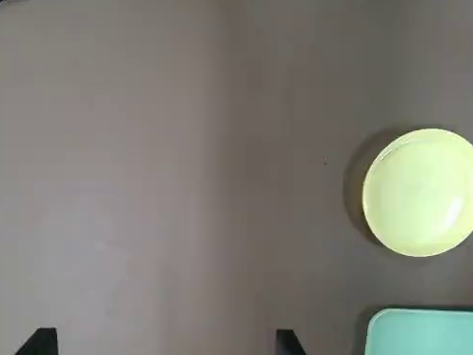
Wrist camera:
I'm curious how wide the yellow plate is.
The yellow plate: about 18.8 centimetres.
